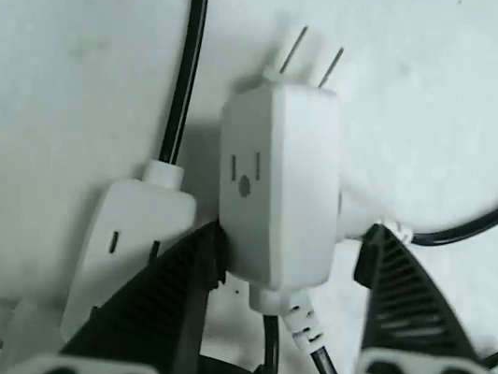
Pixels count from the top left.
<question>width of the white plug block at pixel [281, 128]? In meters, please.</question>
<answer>Roughly 0.038m</answer>
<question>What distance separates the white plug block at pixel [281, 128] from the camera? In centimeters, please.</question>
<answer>Roughly 11.8cm</answer>
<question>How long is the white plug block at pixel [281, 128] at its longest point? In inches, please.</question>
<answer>Roughly 2.3in</answer>
